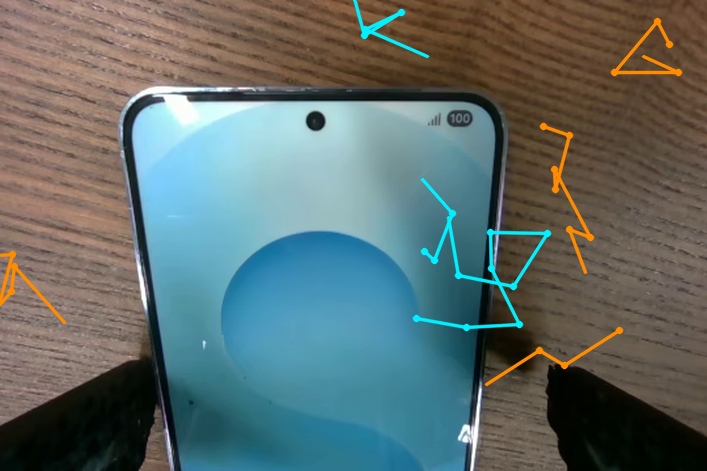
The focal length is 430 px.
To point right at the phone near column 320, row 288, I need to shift 0.3 in to the left and 0.9 in up.
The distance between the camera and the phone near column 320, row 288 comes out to 3.5 in.
